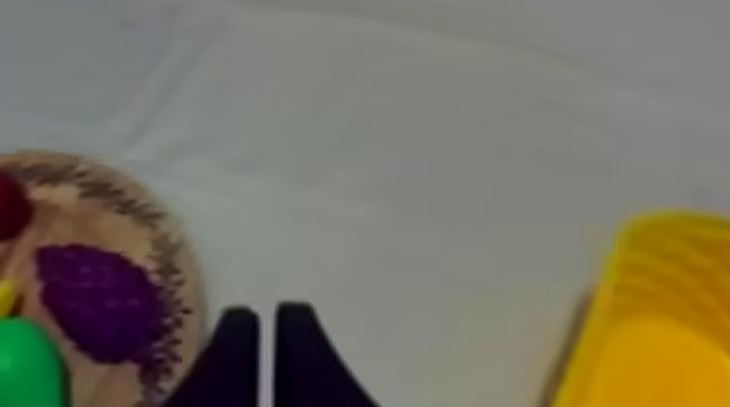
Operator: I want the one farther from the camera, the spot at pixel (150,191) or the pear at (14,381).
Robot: The spot at pixel (150,191)
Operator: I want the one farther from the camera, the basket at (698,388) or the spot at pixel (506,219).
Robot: The spot at pixel (506,219)
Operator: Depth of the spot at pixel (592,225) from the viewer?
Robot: 0.546 metres
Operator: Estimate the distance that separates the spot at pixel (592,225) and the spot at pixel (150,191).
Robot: 0.329 metres
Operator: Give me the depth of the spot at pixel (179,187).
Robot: 0.535 metres
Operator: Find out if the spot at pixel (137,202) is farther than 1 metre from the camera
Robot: Nope
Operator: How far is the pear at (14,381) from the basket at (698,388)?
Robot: 0.432 metres
